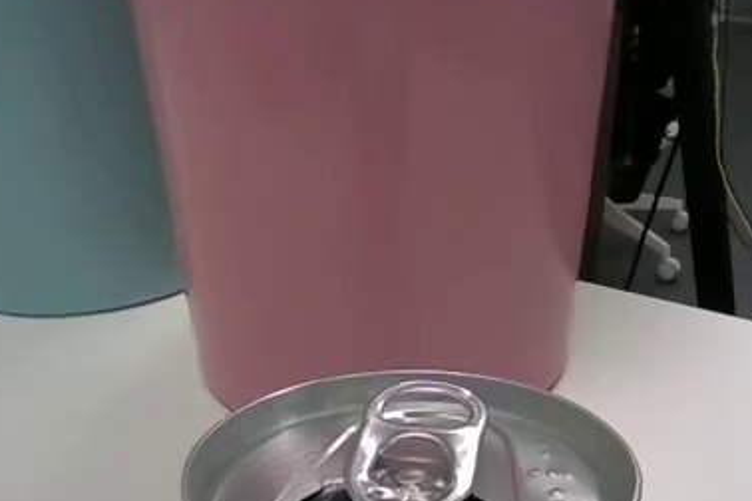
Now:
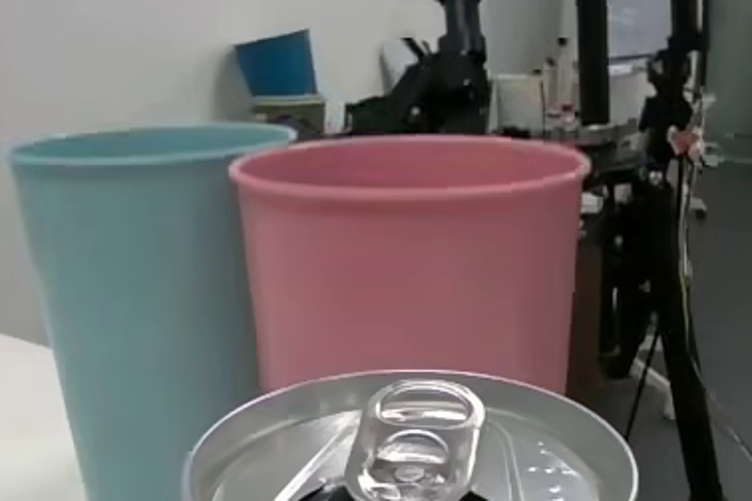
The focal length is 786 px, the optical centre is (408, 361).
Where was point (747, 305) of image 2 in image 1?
[744, 167]
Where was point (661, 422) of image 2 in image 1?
[653, 284]
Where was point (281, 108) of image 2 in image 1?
out of view
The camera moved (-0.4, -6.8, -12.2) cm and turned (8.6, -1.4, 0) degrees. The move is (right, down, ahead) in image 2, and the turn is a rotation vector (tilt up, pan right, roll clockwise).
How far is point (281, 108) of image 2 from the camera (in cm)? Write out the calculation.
In image 1: out of view, so can't triangulate
Depth ≈ 195.9 cm
